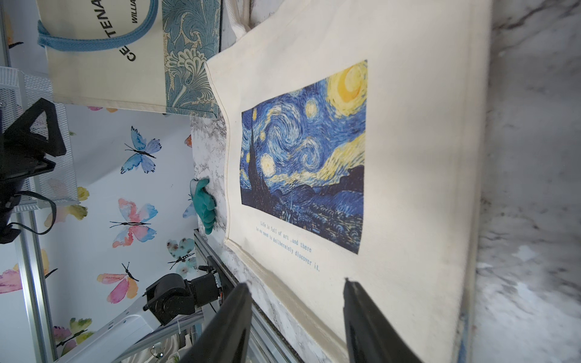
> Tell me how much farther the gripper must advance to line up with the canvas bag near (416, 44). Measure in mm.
85 mm
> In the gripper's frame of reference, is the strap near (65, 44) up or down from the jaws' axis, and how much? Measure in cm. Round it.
Up by 12 cm
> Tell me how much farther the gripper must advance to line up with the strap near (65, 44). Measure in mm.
248 mm
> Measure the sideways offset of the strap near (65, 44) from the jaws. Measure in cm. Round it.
Left by 30 cm
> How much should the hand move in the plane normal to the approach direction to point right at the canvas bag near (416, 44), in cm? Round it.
Right by 8 cm, then up by 10 cm
